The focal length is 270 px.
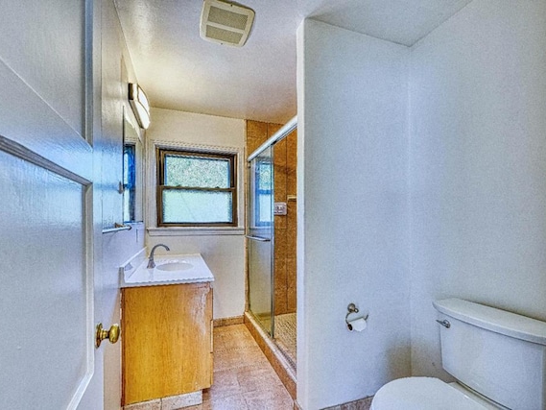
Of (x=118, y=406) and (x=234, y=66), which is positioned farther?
(x=234, y=66)

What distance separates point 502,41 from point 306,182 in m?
1.10

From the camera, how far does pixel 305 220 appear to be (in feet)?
4.91

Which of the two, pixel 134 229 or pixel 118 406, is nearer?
pixel 118 406

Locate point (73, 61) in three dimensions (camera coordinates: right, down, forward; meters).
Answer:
(-0.43, -0.31, 0.59)

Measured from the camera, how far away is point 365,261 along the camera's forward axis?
1.62 m

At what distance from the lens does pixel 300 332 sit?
1.52 meters

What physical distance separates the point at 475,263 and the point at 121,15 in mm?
2287

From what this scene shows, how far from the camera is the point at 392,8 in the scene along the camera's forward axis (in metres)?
1.43

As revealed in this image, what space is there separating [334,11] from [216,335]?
9.31 ft

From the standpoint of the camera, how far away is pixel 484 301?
131cm

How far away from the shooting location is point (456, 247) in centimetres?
145

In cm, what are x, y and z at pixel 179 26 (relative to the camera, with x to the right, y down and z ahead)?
(-55, -106, 162)

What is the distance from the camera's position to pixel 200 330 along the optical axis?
176cm

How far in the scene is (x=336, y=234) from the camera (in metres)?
1.56

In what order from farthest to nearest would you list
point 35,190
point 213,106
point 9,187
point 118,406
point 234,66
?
point 213,106 → point 234,66 → point 118,406 → point 35,190 → point 9,187

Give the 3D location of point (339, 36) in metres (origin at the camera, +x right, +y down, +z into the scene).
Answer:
(0.38, -0.97, 1.59)

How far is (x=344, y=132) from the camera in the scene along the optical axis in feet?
5.20

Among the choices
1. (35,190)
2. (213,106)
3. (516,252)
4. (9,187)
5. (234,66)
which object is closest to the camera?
(9,187)

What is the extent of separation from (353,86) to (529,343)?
142 centimetres

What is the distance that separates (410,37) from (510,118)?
807 mm

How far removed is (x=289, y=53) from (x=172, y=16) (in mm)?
775

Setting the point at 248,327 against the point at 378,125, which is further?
the point at 248,327
